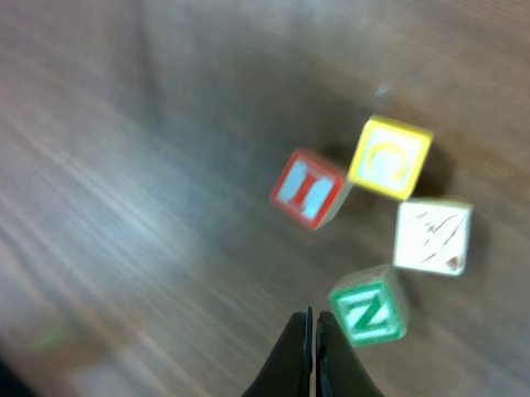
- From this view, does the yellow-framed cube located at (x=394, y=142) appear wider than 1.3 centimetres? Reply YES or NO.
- YES
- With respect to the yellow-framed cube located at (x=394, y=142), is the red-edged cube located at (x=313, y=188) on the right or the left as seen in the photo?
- left
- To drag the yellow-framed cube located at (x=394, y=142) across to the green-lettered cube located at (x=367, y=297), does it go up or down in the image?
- down
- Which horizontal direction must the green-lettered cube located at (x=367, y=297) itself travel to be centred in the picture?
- left
